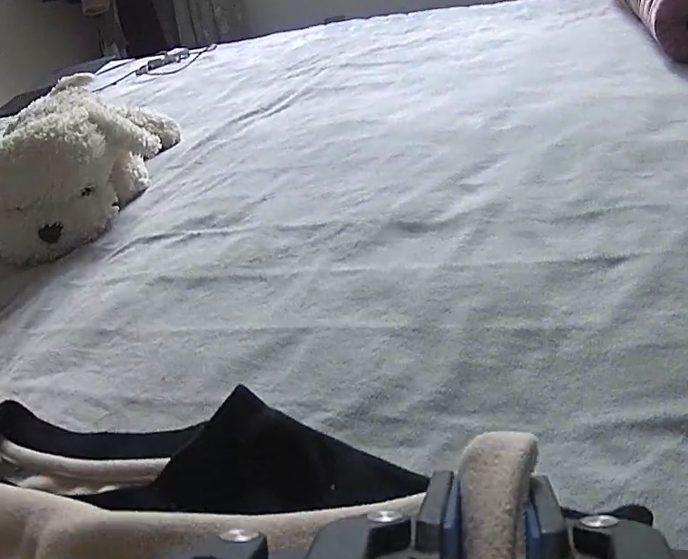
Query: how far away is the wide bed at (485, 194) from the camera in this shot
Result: 0.441 meters
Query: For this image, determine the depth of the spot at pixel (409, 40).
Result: 1.044 meters
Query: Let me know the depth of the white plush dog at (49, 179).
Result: 0.511 meters
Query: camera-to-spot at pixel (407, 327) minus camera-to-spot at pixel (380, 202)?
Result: -0.145 meters
